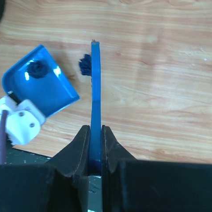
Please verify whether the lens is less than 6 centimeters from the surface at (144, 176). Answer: Yep
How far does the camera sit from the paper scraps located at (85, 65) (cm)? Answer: Close to 39 centimeters.
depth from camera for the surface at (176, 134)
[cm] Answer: It's about 39 centimeters away.
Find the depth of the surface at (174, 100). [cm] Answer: Its depth is about 37 centimeters.
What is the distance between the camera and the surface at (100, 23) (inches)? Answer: Maybe 14 inches.
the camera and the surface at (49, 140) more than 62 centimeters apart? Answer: Nope
